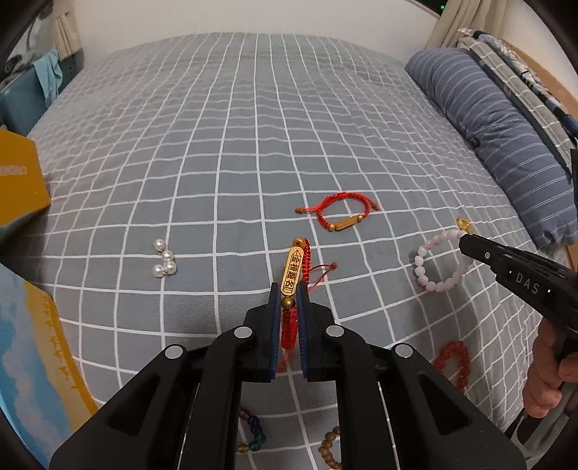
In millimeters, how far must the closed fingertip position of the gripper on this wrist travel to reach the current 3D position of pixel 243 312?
62

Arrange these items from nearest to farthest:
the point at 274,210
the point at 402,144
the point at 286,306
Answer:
the point at 286,306, the point at 274,210, the point at 402,144

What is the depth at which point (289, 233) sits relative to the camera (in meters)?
0.221

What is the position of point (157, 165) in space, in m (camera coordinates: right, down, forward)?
(-0.174, -0.096, 0.249)

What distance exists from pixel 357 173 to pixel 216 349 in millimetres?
293

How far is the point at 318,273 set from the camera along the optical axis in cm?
20.1

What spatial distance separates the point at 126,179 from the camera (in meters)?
0.230

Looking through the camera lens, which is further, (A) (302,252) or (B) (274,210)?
(B) (274,210)

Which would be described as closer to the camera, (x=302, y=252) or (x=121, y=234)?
(x=302, y=252)

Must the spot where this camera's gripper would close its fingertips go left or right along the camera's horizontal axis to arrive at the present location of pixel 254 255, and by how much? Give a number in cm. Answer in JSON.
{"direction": "left", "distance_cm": 3.0}

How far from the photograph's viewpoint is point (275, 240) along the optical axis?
0.215m

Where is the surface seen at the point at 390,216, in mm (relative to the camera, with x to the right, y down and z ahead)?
(129, -27, 257)

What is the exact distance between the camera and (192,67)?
1.501ft

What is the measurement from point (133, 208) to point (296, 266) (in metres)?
0.204

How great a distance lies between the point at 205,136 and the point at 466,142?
764 mm

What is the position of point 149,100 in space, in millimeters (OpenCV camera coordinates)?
(-309, -307, 355)

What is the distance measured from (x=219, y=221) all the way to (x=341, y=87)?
52.2 cm

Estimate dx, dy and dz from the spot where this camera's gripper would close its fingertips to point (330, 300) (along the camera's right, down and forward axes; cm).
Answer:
(3.8, 2.1, 5.7)

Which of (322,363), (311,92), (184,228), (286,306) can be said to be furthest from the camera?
(311,92)

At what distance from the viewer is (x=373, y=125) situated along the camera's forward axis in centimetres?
40.3

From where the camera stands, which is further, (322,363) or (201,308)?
(201,308)

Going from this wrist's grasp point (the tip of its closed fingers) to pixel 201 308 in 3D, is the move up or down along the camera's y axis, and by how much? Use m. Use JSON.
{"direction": "down", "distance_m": 0.024}

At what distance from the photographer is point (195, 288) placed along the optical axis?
0.580 feet

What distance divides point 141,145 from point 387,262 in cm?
38.0

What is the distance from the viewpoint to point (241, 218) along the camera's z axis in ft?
0.734

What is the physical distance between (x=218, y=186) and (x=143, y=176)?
0.108 meters

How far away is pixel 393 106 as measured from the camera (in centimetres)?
48.9
